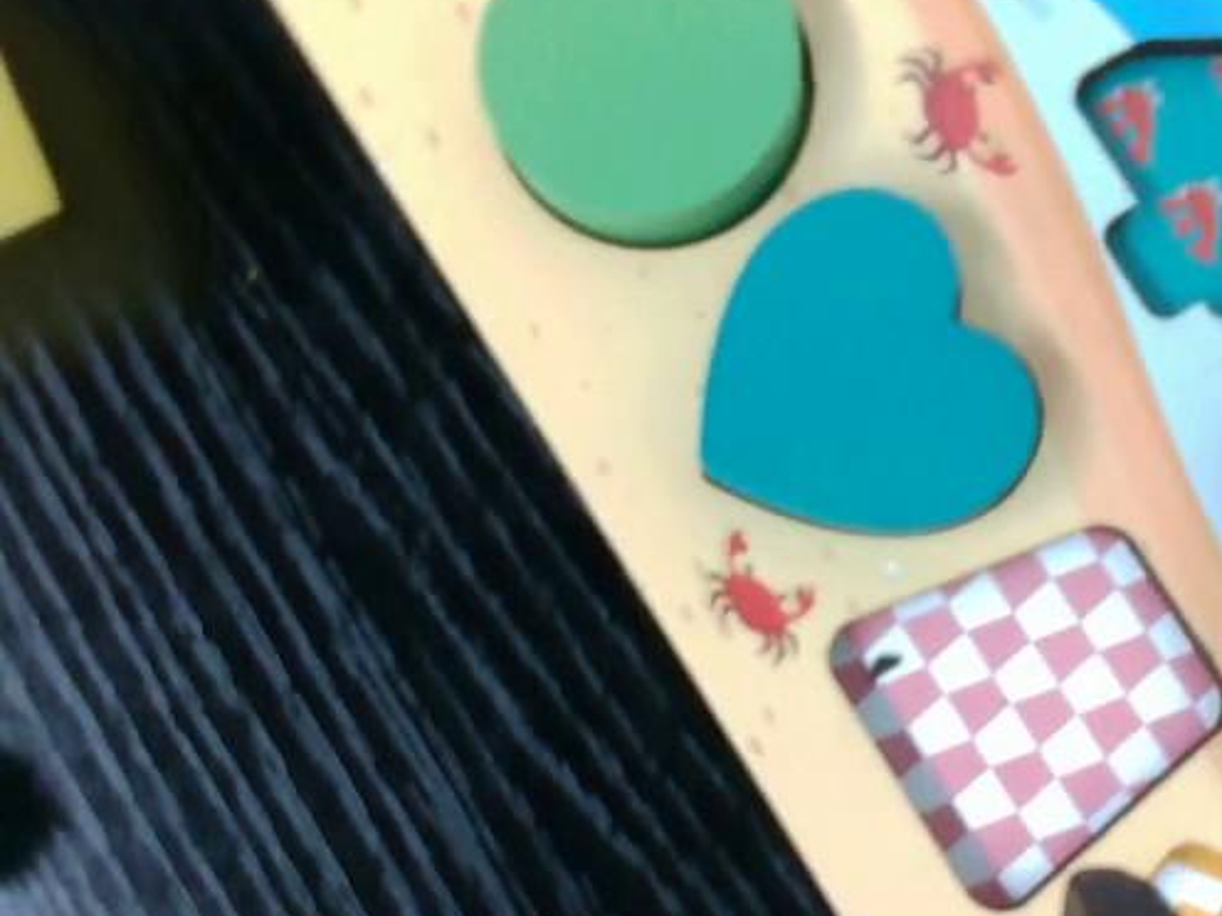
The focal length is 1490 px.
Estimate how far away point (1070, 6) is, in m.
0.169
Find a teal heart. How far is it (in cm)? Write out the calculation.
Location: (862, 378)
Opposite edges: (725, 318), (1043, 419)
Span in the image = √((1043 − 725)² + (419 − 318)²) = 334 px
True span ≈ 3.6 cm
Depth = focal length × true span / span in the image = 1490 × 3.6 / 334 = 16.1 cm
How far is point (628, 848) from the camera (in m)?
0.162
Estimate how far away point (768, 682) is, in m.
0.161
